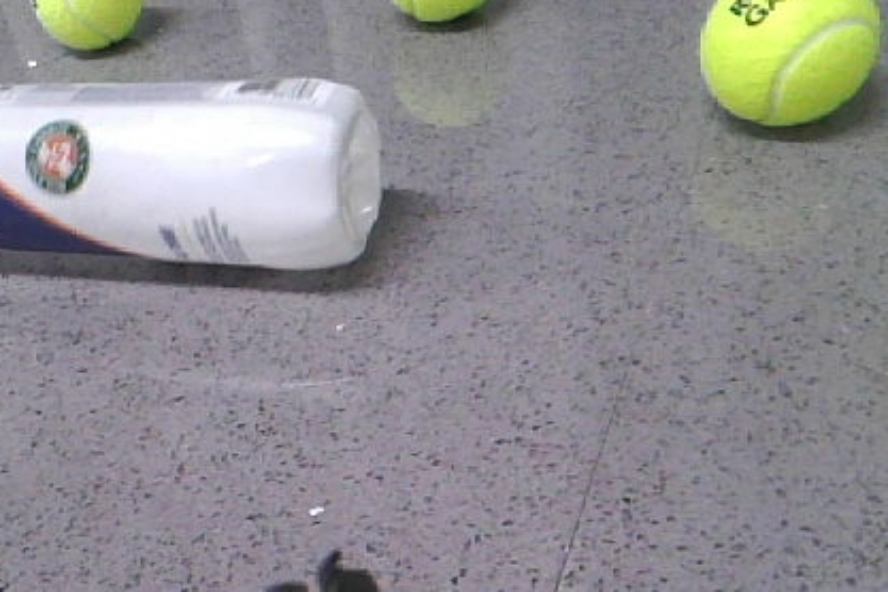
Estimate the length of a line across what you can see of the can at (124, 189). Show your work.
True size ≈ 6.8 cm
Opposite edges: (124, 84), (124, 254)
Apparent size = 254 − 84 = 170 px
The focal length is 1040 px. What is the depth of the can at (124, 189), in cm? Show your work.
Depth = focal length × true size / apparent size = 1040 × 6.8 / 170 = 41.6 cm
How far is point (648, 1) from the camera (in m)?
0.548
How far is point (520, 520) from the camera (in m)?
0.305
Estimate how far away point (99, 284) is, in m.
0.444
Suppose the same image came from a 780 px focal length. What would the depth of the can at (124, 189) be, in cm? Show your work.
Depth = focal length × true size / apparent size = 780 × 6.8 / 170 = 31.2 cm
